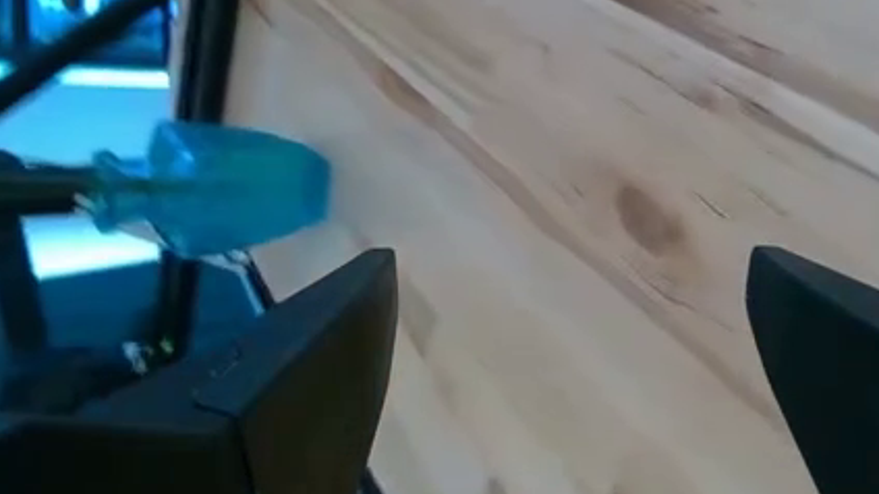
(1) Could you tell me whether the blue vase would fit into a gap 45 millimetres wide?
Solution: nope
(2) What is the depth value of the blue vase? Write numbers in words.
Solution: three hundred ninety-seven millimetres
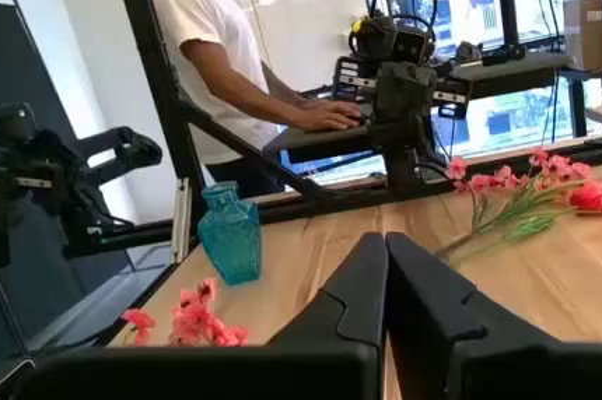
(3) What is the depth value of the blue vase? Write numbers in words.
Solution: five hundred seventy-one millimetres
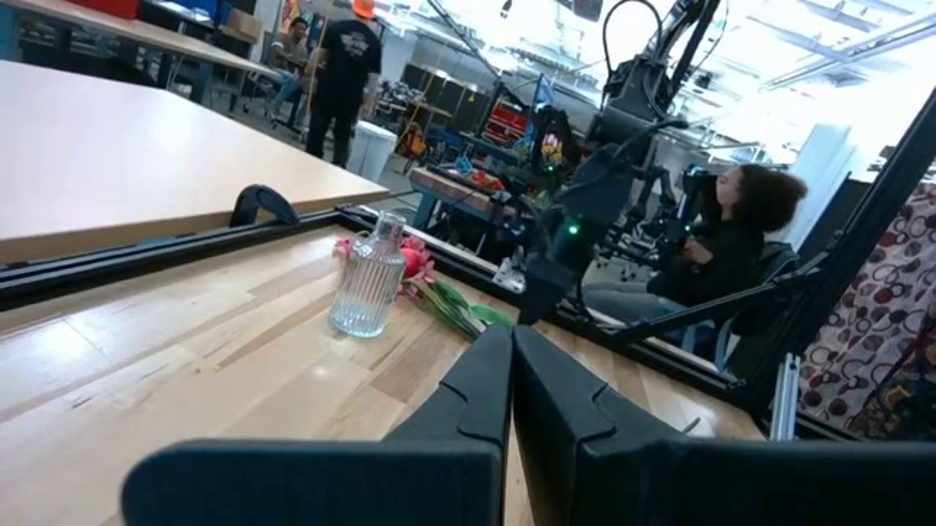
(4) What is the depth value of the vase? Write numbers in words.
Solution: four hundred eighty-one millimetres
